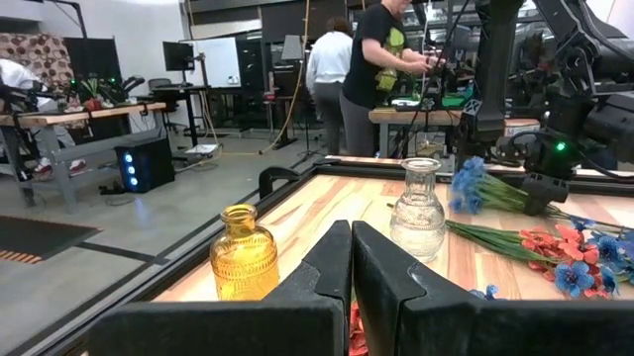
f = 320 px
sideways and vertical correction to aim the gripper at the amber vase seen at (x=246, y=259)? Answer in cm. No need to be exact.

8 to the left, 11 down

If the end effector travels 20 centimeters straight along where it's pointed, does it stop short of the amber vase seen at (x=246, y=259)? Answer yes or no.

no

